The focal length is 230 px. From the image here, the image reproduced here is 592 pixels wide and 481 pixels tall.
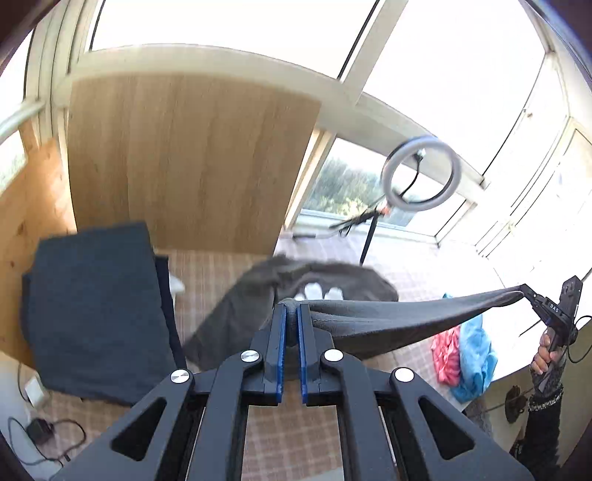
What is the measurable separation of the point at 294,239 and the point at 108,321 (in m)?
0.506

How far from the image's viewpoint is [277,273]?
52.2 cm

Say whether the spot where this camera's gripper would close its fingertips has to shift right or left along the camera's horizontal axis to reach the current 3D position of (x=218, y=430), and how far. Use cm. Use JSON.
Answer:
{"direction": "left", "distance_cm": 1.9}

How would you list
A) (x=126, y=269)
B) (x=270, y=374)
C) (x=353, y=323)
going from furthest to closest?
(x=126, y=269) → (x=353, y=323) → (x=270, y=374)

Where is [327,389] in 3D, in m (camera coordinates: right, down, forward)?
(0.010, 0.045, 0.063)

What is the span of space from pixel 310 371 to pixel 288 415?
1.258 feet

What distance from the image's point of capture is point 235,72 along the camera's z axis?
304 millimetres

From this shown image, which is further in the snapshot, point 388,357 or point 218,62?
point 388,357

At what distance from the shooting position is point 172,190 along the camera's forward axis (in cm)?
40.7

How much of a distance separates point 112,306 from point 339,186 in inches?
27.63

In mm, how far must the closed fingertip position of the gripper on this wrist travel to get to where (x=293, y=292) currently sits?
381

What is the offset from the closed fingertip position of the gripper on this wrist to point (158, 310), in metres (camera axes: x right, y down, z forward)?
(-0.182, 0.048, 0.127)

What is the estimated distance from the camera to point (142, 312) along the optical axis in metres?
0.242

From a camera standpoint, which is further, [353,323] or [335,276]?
[335,276]

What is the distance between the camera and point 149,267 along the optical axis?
0.277m

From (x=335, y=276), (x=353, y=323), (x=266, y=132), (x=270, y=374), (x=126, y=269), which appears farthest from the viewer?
(x=335, y=276)

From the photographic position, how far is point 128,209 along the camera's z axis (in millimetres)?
391

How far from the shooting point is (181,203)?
1.414ft

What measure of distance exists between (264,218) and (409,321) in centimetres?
42.0

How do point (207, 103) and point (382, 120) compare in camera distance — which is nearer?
point (207, 103)

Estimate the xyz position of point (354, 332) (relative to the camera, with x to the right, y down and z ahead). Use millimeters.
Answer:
(39, 55, 140)

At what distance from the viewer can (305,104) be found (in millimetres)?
381

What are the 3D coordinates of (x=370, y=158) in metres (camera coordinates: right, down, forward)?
(0.246, -0.295, 0.668)

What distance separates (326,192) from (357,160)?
151 mm

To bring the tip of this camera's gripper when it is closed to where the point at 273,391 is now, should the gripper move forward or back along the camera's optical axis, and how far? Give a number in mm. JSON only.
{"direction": "back", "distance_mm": 69}

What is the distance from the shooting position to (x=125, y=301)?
233mm

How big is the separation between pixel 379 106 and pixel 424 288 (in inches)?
24.51
